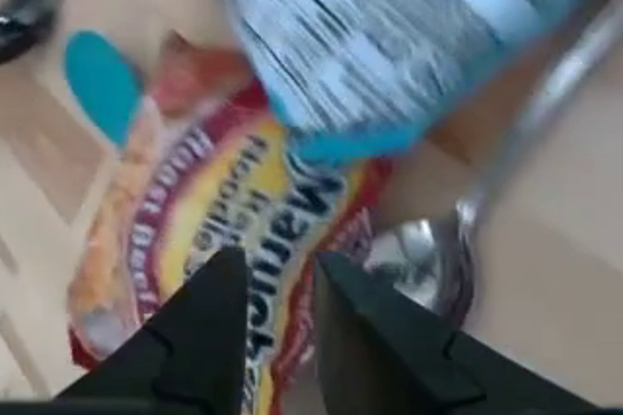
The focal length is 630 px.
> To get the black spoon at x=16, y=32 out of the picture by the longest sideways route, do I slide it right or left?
right
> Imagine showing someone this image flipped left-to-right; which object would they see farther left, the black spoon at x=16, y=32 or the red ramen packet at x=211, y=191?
the red ramen packet
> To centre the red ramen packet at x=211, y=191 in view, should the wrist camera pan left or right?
left
